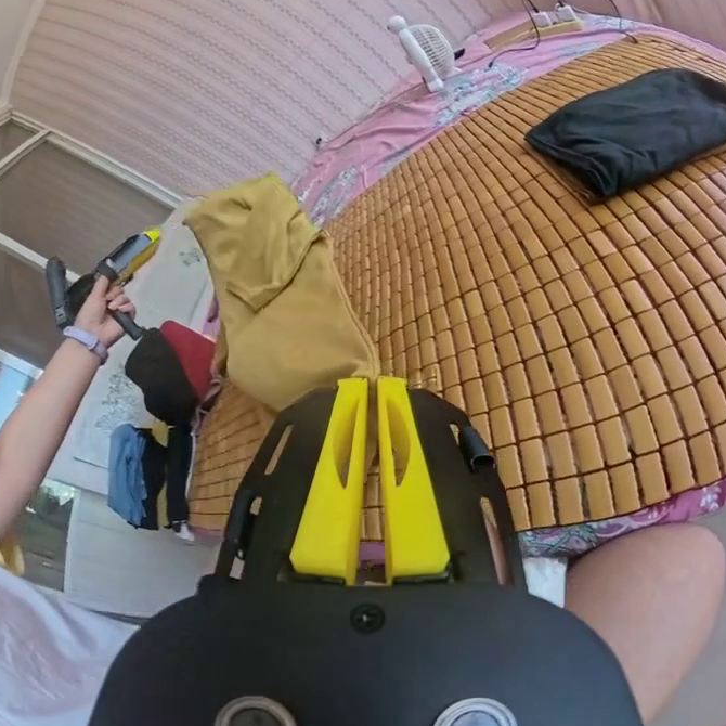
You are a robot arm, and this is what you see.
(1) What depth does the camera see pixel 172,582 at? Use a full sentence.
Solution: Measured from the camera, pixel 172,582 is 92.4 cm away.
(2) What depth does the camera see pixel 626,498 at? Use a full sentence.
Solution: Measured from the camera, pixel 626,498 is 15.5 cm away.
(3) What depth does the camera see pixel 519,172 at? Use a full sentence.
Solution: Measured from the camera, pixel 519,172 is 36.3 cm away.
